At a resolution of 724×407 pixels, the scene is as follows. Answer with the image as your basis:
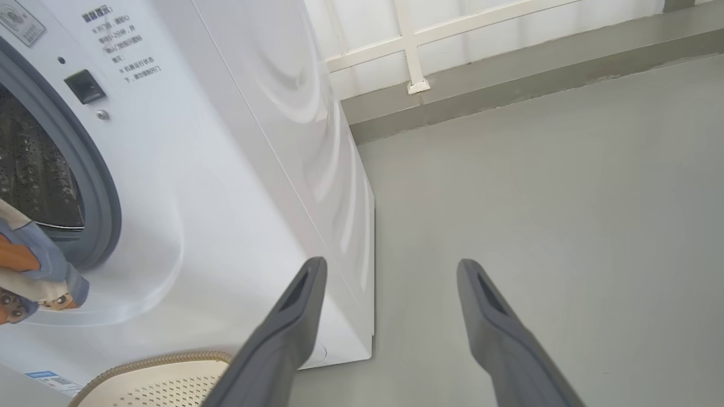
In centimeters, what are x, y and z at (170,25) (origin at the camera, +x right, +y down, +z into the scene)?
(-12.4, -11.6, 22.3)

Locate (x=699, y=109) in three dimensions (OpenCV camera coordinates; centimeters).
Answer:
(76.0, -21.3, 69.1)

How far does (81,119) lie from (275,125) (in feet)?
0.510

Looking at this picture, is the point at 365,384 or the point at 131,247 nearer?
the point at 131,247

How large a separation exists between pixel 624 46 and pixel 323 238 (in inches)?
40.99

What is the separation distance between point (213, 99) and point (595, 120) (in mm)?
875

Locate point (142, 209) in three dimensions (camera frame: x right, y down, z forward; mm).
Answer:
(-212, 6, 331)

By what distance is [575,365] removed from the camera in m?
0.399

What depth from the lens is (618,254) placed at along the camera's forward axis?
0.495m

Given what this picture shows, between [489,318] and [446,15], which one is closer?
[489,318]

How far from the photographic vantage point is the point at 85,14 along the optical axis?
21.3cm

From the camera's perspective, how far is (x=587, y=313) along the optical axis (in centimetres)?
44.3

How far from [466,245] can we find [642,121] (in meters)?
0.536

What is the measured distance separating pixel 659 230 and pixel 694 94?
501 mm

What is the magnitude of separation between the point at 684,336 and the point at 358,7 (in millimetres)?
1019

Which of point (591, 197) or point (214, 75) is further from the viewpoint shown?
point (591, 197)

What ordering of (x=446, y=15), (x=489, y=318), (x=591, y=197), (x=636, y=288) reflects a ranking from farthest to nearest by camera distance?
1. (x=446, y=15)
2. (x=591, y=197)
3. (x=636, y=288)
4. (x=489, y=318)

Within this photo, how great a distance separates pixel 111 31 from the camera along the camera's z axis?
0.719 ft

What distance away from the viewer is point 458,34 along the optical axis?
3.512ft

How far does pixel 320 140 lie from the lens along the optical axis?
47.3cm

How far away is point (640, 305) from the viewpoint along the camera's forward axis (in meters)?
0.426

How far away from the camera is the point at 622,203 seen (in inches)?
22.42

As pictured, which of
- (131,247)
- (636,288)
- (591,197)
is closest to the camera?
(131,247)
